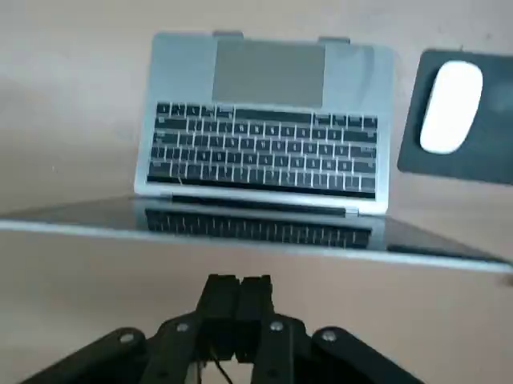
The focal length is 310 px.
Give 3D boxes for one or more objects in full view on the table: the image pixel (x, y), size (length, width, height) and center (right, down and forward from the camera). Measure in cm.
silver laptop: [227, 117], [30.1, 19.6, 8.8], [1.1, -9.3, 39.1] cm

